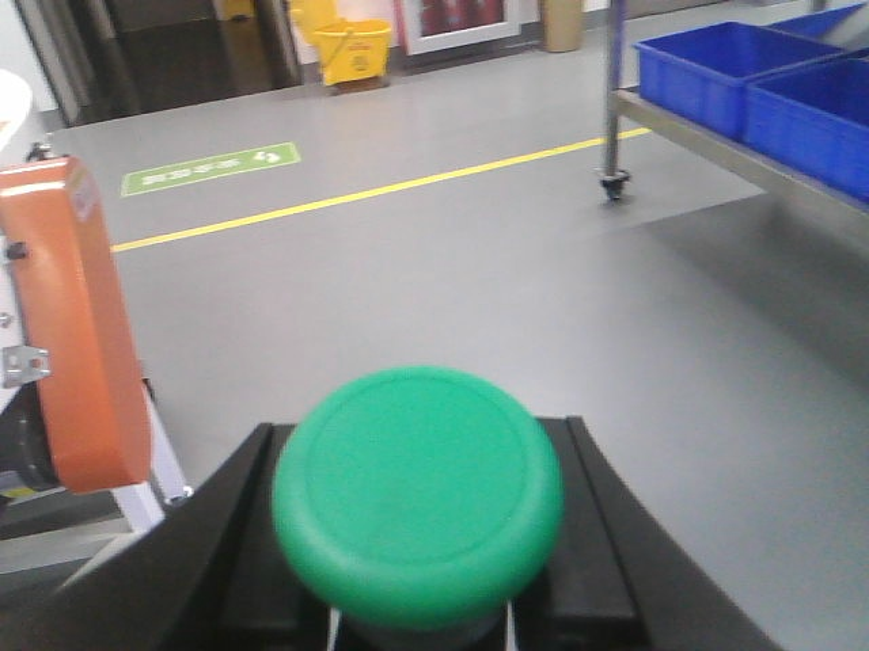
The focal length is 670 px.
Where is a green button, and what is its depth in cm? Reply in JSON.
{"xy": [417, 494], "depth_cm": 8.1}
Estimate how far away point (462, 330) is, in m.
1.85
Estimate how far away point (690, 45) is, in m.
2.06
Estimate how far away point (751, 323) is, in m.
1.74
